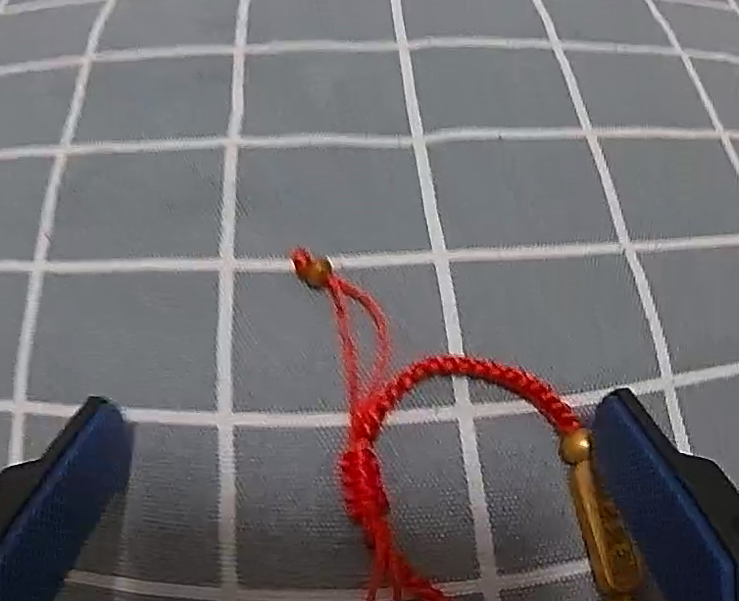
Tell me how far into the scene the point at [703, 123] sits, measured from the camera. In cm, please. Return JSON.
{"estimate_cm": 16.5}
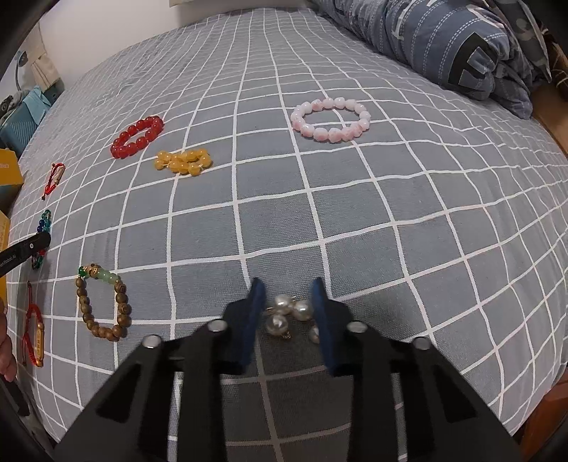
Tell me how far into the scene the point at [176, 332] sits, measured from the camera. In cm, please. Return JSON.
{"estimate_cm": 10.3}
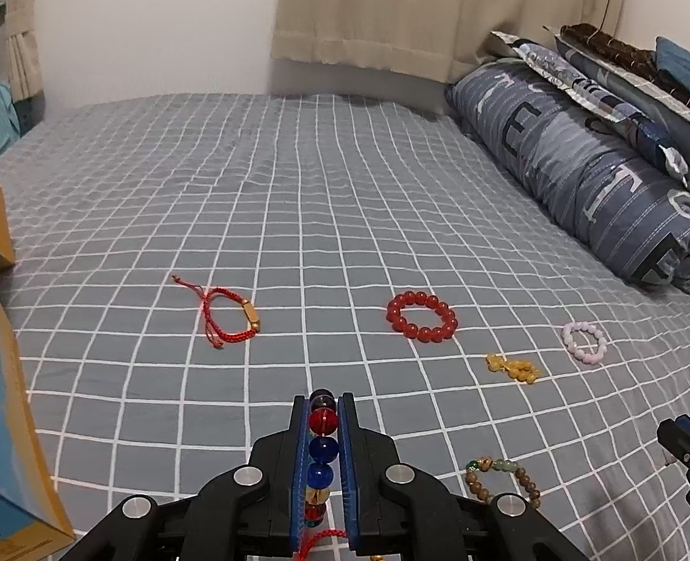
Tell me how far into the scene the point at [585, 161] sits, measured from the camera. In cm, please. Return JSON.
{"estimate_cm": 59.5}
